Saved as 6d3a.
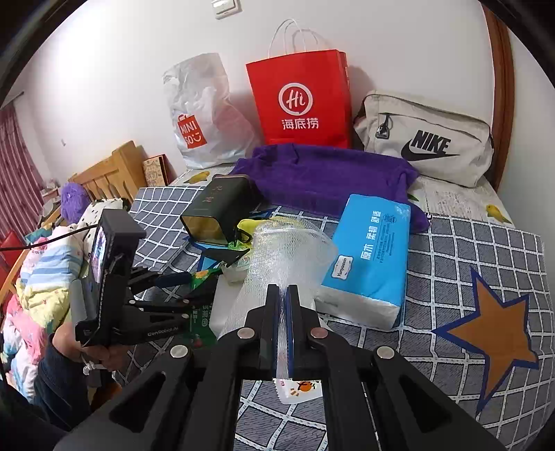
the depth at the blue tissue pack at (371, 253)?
Roughly 198 mm.

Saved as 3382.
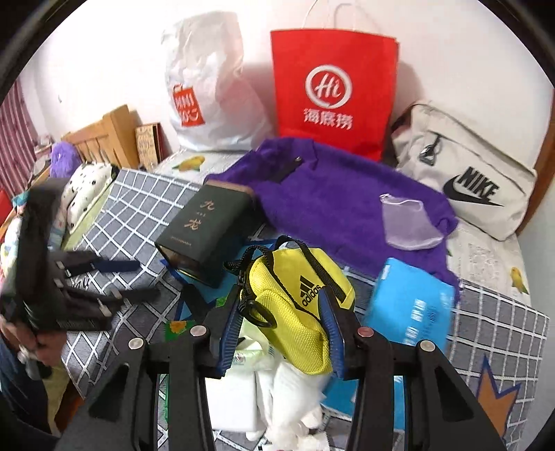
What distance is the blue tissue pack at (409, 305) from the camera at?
Looks like 160 mm.

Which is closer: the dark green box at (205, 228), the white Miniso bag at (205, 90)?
I'd say the dark green box.

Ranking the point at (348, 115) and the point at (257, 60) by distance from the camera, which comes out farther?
Farther: the point at (257, 60)

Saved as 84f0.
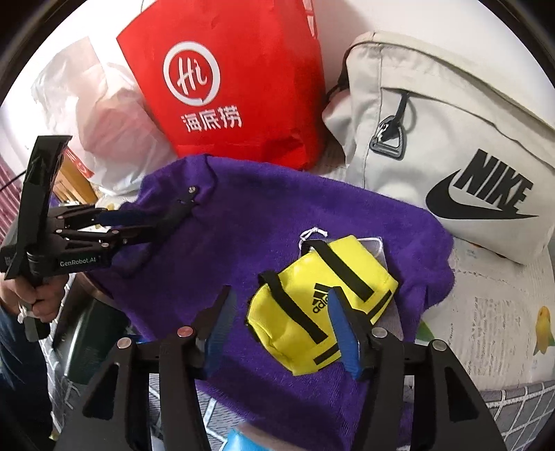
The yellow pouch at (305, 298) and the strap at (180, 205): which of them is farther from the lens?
The more distant is the strap.

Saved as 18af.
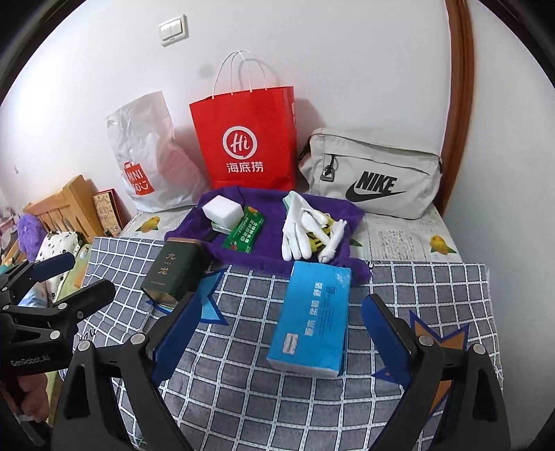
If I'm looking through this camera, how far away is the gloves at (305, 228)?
Estimated at 380 mm.

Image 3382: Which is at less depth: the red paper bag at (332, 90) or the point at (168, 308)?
Should be the point at (168, 308).

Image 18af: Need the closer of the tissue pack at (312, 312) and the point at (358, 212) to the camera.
The tissue pack at (312, 312), I think.

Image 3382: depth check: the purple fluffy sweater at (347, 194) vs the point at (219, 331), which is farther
The purple fluffy sweater at (347, 194), by depth.

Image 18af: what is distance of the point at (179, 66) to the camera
408 mm or so.

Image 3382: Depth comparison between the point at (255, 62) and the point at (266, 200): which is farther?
the point at (255, 62)

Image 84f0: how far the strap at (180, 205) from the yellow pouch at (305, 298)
211 mm or so.

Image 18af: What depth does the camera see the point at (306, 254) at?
The camera is 347 mm from the point at (306, 254).

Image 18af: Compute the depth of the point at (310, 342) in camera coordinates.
Somewhere near 228 mm.

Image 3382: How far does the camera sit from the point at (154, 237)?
Estimated at 295 mm.

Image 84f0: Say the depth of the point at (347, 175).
218 mm from the camera.

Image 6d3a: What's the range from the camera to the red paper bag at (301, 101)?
Approximately 428 mm.

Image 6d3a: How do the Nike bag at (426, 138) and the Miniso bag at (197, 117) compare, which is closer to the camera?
The Nike bag is closest.

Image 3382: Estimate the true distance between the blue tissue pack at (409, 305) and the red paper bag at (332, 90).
355 mm or so.

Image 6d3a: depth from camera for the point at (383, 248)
199 mm or so.

